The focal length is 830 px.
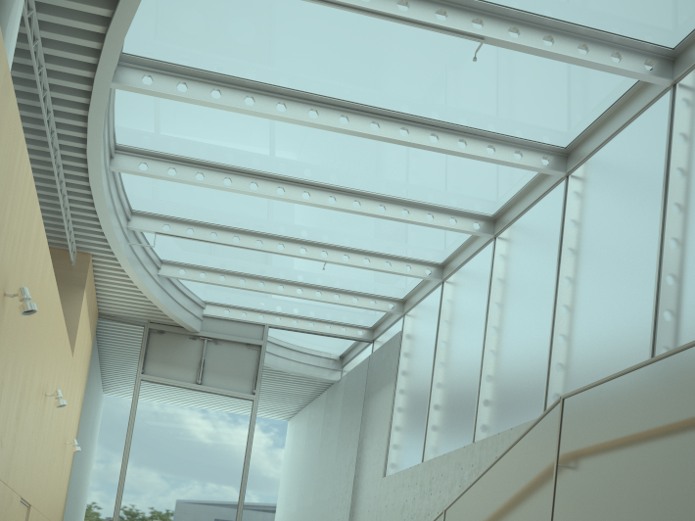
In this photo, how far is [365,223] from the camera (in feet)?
36.2

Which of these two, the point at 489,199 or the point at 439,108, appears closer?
the point at 439,108

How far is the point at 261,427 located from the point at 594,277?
7.76 m

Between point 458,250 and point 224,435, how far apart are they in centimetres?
520

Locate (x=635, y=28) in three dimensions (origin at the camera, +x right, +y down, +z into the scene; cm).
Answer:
(225, -172, 724)

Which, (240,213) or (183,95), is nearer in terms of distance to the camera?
(183,95)

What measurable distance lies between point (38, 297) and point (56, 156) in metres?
1.97

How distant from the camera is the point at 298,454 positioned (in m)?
14.1

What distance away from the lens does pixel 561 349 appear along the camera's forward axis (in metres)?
8.06

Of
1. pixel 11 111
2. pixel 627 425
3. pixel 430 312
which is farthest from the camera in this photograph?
pixel 430 312

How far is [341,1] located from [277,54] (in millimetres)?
1189

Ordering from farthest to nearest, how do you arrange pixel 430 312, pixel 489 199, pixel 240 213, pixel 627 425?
pixel 430 312 > pixel 240 213 > pixel 489 199 > pixel 627 425

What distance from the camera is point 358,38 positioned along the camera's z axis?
7585mm

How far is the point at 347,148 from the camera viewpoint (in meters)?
9.29

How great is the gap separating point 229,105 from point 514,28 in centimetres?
260

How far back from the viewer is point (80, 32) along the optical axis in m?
6.98

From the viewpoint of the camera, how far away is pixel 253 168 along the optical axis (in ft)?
32.4

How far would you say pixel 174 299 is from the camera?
1351cm

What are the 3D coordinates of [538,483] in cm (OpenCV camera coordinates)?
(105, 119, 443)

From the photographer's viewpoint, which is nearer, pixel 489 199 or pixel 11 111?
pixel 11 111

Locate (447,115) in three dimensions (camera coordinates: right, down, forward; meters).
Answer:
(0.95, -1.30, 8.56)

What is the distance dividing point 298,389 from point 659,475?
11376 mm

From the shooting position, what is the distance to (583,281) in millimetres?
8005
